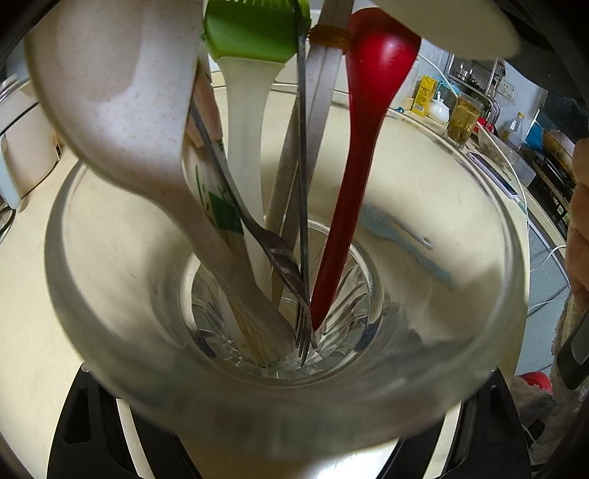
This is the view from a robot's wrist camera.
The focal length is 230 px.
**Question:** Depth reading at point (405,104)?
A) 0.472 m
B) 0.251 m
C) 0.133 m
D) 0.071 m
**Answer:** A) 0.472 m

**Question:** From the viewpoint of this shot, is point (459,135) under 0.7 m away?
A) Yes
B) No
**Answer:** A) Yes

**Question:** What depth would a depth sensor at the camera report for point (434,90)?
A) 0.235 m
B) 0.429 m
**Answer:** B) 0.429 m

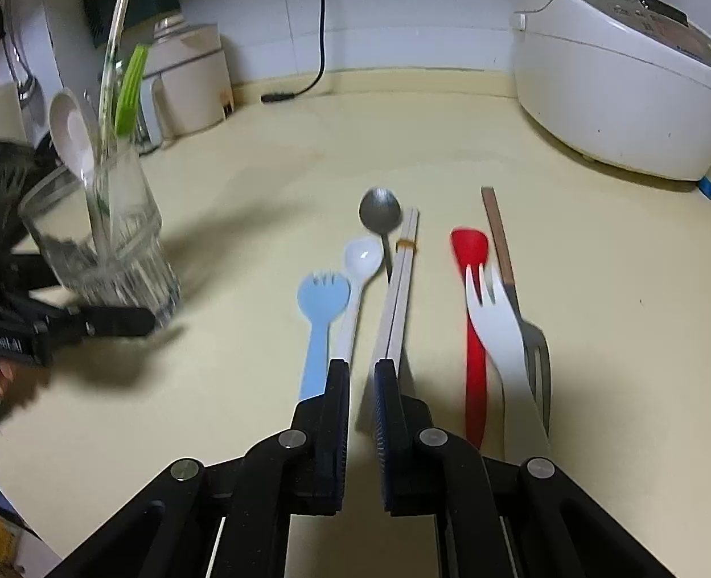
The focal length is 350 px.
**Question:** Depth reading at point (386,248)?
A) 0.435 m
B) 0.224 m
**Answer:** B) 0.224 m

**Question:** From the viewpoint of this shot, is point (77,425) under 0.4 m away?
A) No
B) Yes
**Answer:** B) Yes

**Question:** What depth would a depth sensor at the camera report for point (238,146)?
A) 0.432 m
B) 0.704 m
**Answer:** A) 0.432 m

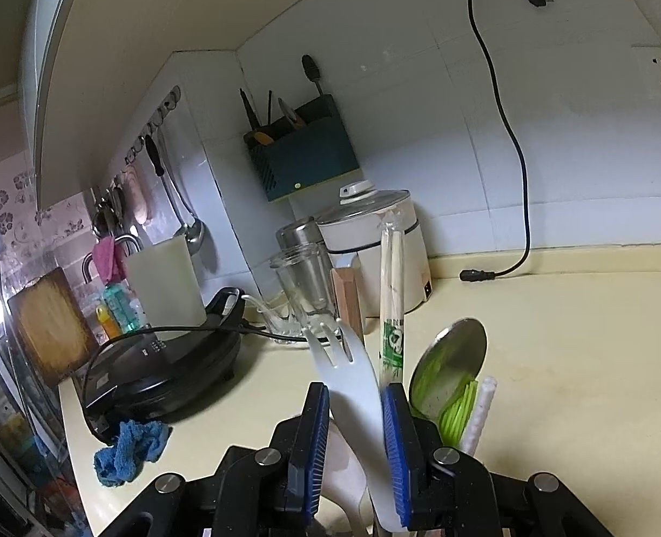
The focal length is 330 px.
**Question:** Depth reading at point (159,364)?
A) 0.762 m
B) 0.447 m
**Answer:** B) 0.447 m

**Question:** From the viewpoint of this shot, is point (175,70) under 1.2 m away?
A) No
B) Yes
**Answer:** B) Yes

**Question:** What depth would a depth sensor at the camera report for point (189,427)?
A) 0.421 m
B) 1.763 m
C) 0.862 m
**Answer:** A) 0.421 m

